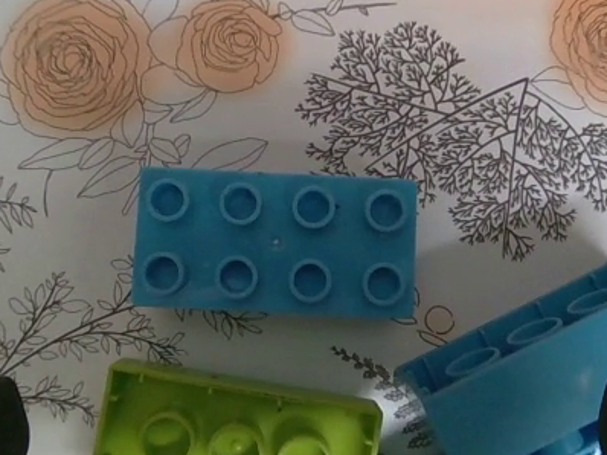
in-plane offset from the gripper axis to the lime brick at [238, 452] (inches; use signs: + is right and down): -1, 2
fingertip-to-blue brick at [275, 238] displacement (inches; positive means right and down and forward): 0, 0, 2
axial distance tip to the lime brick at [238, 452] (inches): 1
